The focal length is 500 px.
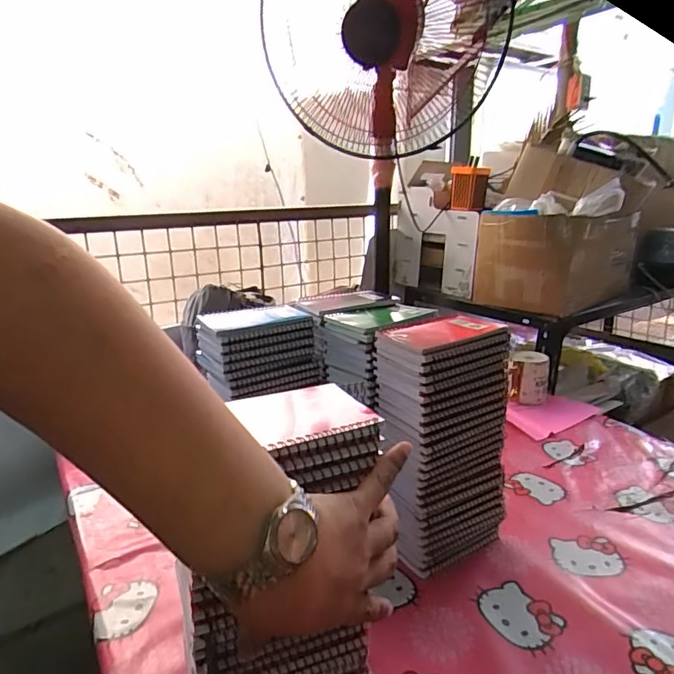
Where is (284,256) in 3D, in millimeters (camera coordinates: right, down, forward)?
(-134, -208, 1285)

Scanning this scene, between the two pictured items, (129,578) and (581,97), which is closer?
(129,578)

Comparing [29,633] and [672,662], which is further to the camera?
[29,633]

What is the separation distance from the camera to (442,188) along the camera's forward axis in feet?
4.356

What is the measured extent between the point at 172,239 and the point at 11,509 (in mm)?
630

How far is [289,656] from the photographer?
0.362 m

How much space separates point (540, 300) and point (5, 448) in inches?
44.14

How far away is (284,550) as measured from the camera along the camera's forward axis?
0.231 meters

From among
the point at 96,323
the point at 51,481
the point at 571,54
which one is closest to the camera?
the point at 96,323

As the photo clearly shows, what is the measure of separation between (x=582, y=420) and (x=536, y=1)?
4.512ft

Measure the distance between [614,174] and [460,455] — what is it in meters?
0.795

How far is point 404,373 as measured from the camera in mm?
544

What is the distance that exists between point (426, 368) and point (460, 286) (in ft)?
2.700

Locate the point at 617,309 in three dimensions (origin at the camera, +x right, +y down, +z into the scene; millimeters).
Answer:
(660, -66, 1189)

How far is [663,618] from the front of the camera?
531mm

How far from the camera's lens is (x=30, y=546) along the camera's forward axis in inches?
38.72

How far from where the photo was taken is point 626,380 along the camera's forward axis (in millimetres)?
1341

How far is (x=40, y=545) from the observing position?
99.2cm

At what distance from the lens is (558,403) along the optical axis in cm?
103.1

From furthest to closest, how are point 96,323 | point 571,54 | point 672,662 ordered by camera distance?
point 571,54
point 672,662
point 96,323

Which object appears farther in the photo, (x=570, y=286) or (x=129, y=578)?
(x=570, y=286)

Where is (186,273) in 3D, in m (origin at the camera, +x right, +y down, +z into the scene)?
(-0.343, -0.145, 1.133)

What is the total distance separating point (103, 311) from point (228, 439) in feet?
0.285
